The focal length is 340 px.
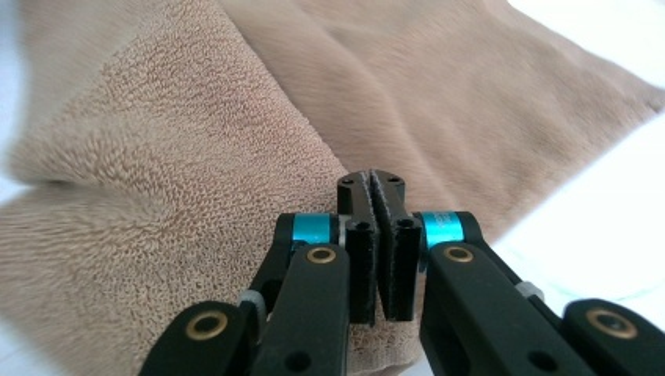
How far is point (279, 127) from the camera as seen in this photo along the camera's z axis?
14.8cm

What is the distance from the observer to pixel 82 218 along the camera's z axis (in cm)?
12.7

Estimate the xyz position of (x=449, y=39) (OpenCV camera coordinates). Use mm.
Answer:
(73, -92, 212)

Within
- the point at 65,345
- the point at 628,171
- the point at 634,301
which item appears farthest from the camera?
the point at 628,171

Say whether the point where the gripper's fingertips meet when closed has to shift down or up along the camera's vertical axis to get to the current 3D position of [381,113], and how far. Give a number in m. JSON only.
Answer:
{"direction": "up", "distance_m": 0.043}

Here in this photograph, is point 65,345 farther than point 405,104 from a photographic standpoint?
No

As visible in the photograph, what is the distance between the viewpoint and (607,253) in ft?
0.48

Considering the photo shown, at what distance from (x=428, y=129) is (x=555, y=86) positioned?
0.08 metres

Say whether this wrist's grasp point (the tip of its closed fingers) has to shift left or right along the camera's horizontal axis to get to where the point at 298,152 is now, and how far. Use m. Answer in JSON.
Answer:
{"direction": "left", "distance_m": 0.023}

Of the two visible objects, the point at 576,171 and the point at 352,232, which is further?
the point at 576,171

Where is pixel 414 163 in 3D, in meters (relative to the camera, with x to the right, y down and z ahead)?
(0.039, -0.011, 0.161)

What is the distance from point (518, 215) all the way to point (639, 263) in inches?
1.98

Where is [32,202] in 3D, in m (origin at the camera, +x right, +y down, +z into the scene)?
(-0.118, 0.006, 0.134)

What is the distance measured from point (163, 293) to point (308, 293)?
0.267 ft

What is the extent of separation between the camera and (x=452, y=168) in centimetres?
17.0

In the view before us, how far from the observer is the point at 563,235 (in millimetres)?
152

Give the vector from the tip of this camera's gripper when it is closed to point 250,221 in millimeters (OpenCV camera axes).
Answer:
(-40, 6, 17)

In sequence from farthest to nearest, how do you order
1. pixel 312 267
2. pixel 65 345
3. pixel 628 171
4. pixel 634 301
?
pixel 628 171 > pixel 634 301 > pixel 65 345 > pixel 312 267

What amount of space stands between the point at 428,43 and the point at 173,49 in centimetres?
14.8

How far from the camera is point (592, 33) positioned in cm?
20.9

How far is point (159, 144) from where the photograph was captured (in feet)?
0.44

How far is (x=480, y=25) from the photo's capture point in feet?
0.70

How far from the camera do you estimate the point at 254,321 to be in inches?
2.52

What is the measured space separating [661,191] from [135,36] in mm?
251

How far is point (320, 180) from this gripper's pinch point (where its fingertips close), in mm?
33

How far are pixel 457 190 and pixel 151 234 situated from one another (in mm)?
133
